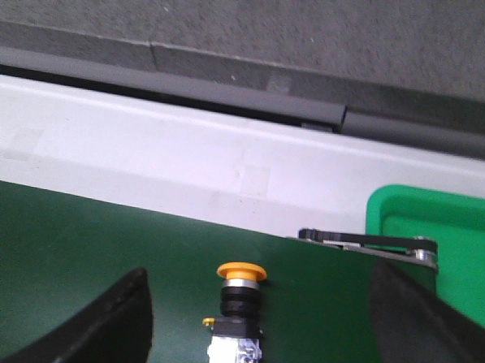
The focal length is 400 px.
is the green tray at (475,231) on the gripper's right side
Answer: Yes.
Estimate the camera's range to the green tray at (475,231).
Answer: Approx. 418 mm.
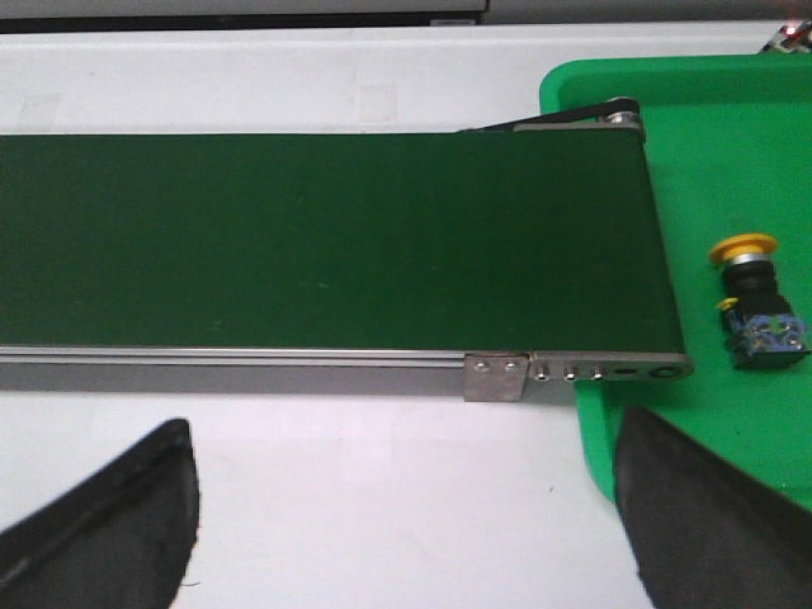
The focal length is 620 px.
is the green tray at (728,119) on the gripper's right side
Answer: Yes.
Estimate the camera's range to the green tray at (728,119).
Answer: Approx. 462 mm.
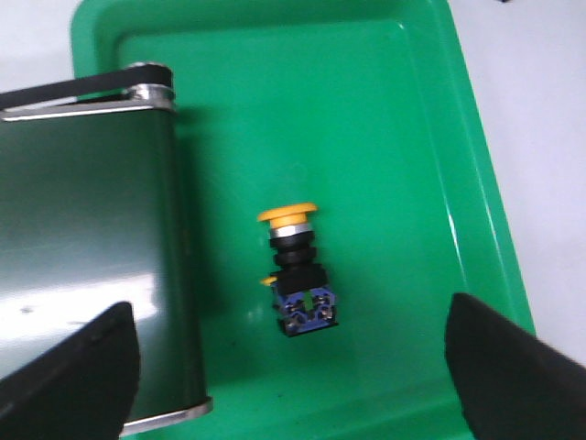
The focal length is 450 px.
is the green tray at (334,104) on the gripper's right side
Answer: Yes.
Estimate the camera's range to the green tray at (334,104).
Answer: Approx. 330 mm.
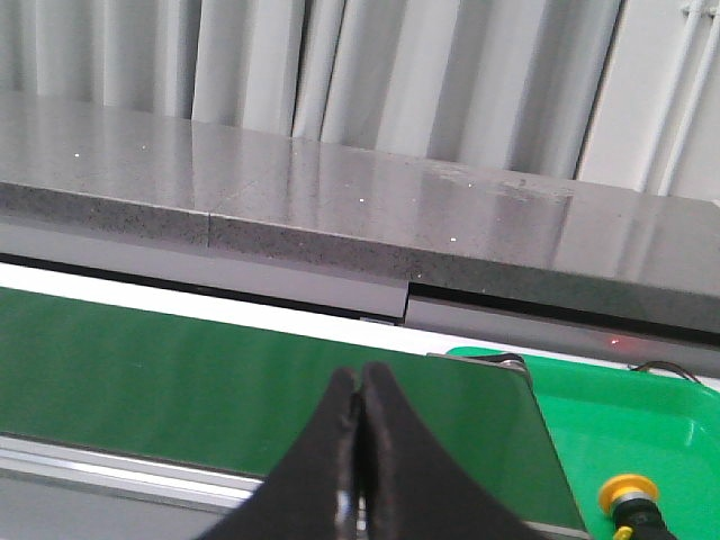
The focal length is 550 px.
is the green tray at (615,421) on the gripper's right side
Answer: Yes.
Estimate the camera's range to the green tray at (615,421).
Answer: Approx. 489 mm.
